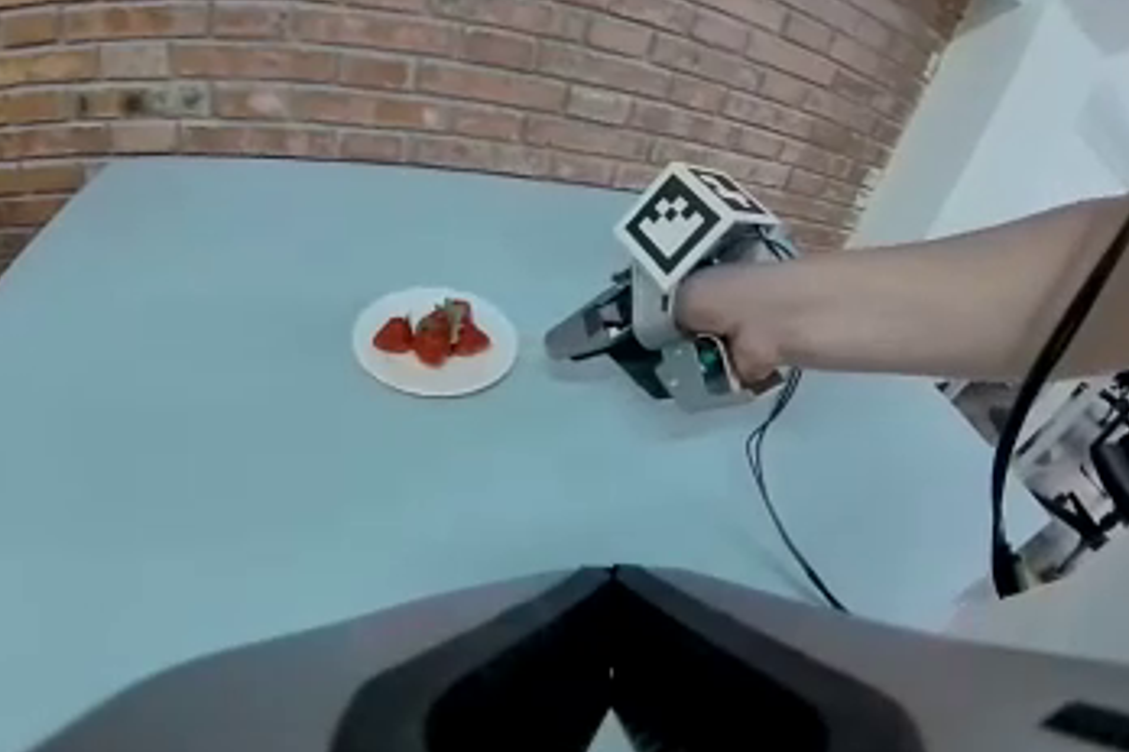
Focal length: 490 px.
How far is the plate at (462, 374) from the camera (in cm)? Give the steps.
Real span ≈ 15.5 cm
Opposite edges: (352, 341), (517, 341)
Span in pixels = 517 − 352 = 165 px
Depth = focal length × real span / span in pixels = 490 × 15.5 / 165 = 46.0 cm
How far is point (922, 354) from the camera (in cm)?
25.3
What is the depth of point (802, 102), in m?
0.932
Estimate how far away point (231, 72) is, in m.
0.553
